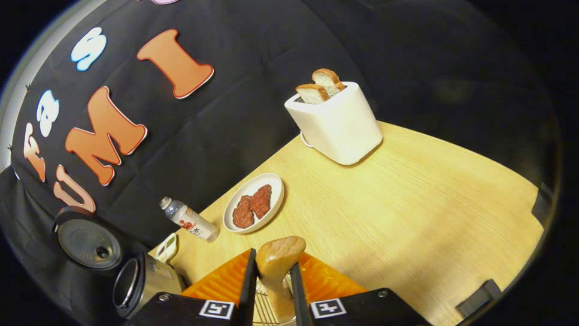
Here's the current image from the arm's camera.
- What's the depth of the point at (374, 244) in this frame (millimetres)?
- ~236 mm
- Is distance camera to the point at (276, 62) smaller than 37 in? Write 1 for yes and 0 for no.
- 1
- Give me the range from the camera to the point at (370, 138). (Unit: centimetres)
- ~35.9 cm
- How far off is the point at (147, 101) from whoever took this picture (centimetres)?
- ~48.0 cm
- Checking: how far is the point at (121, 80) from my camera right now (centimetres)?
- ~39.9 cm
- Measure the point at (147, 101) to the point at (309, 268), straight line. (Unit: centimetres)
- ~68.7 cm
